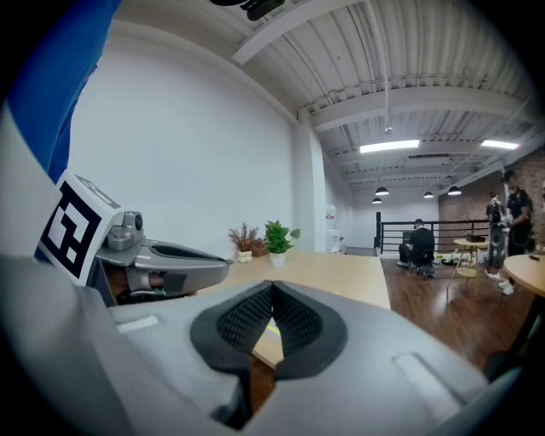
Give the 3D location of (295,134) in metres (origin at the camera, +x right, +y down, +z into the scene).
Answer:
(0.352, -1.334, 1.861)

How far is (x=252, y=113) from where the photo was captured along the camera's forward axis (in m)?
1.175

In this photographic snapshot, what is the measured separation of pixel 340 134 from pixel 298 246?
8.822 feet

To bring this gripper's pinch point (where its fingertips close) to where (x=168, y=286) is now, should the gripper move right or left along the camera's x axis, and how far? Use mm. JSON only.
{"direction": "left", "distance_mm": 87}

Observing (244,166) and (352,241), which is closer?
(244,166)

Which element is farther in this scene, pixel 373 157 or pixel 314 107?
pixel 373 157

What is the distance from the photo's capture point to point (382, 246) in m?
2.797

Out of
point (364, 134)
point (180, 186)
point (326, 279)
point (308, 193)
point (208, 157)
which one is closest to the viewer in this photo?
point (326, 279)

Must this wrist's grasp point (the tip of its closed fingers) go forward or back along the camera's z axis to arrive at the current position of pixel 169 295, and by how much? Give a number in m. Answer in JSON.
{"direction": "back", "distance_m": 0.019}

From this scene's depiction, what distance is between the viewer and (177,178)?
0.686 m

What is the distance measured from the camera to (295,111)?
1.781 metres

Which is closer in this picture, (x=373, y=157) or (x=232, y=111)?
(x=232, y=111)

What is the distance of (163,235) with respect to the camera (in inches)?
24.33

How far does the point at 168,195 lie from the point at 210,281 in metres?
0.809

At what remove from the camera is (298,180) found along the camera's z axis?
1.837 meters

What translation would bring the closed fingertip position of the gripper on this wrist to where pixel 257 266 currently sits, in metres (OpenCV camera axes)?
(-0.101, 0.271, 0.680)

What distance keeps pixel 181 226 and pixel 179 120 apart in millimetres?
744

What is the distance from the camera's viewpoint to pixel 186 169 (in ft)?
2.397

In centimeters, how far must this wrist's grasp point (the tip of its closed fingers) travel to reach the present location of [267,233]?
67.0

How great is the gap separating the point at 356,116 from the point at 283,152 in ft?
4.406

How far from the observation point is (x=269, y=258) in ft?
3.156

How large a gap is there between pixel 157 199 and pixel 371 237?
6088mm

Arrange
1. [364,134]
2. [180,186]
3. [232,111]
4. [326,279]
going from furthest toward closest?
1. [364,134]
2. [232,111]
3. [180,186]
4. [326,279]

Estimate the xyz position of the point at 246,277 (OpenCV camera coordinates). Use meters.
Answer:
(-0.146, 0.319, 0.627)

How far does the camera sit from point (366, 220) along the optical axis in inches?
181.11

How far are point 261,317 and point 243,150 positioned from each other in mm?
1264

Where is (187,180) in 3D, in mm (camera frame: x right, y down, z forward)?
(-576, -244, 739)
